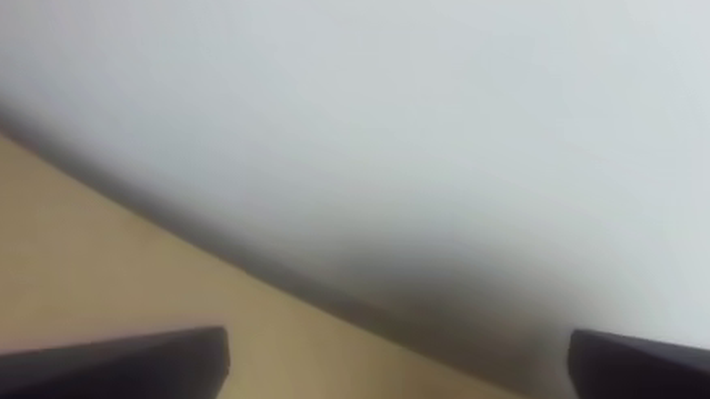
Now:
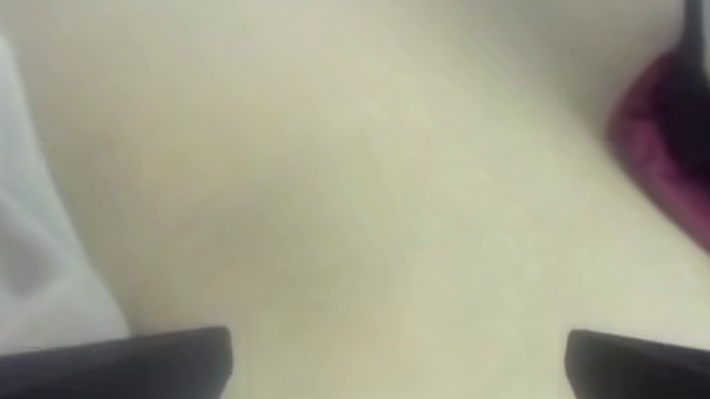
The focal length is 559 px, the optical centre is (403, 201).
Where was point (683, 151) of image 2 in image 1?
out of view
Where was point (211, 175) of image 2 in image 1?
out of view
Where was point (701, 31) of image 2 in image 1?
out of view
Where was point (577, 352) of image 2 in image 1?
on the gripper
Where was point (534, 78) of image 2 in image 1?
out of view
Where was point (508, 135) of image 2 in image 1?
out of view
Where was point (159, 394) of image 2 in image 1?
on the gripper
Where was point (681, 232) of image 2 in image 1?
out of view
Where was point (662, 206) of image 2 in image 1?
out of view
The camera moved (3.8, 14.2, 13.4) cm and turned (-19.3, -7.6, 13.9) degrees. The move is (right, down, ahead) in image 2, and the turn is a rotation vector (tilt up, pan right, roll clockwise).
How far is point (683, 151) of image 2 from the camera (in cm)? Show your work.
Match in image 1: out of view, so can't triangulate
Depth by eye: about 20.7 cm
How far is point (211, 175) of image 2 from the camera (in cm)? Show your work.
Match in image 1: out of view, so can't triangulate
Depth by eye: about 20.3 cm
